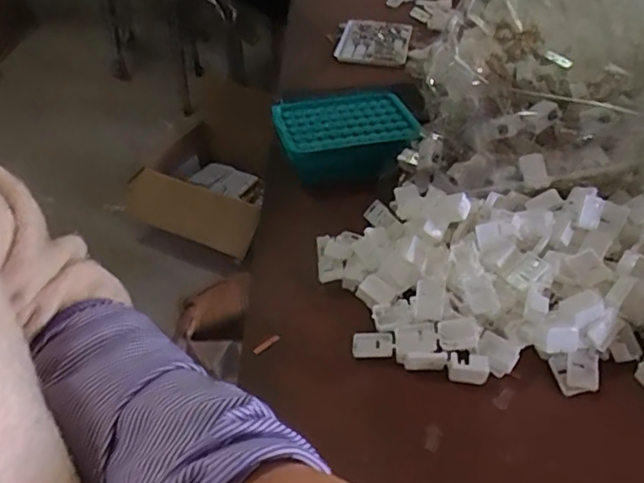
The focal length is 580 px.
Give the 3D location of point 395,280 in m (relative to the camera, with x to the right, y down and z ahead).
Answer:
(0.055, 0.029, 0.435)

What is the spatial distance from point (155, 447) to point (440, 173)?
0.323 meters

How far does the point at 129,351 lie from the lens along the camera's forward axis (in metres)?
0.311

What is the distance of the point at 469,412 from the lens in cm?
38.1

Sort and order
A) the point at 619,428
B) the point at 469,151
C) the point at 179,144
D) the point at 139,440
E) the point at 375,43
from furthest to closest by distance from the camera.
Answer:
the point at 179,144
the point at 375,43
the point at 469,151
the point at 619,428
the point at 139,440

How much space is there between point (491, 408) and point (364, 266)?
0.138 metres

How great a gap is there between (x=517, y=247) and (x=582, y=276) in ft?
0.161

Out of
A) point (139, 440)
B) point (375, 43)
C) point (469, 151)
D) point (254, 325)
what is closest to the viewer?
point (139, 440)

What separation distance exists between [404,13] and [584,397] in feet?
2.363

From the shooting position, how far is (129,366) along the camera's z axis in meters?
0.299

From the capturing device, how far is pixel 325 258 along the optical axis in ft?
1.534

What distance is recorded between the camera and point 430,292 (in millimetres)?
417

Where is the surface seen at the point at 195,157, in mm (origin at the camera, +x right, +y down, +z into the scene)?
(-417, -278, 1922)

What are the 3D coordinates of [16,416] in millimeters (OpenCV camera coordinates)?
(-124, 71, 236)

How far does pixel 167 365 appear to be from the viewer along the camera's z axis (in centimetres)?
30.6

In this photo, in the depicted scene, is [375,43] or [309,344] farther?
[375,43]

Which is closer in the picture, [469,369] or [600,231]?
[469,369]

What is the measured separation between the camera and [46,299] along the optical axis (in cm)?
33.7

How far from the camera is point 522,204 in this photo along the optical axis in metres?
0.455

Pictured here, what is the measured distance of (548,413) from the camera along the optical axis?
0.382m

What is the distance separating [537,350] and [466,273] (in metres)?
0.072

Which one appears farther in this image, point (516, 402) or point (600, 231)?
point (600, 231)
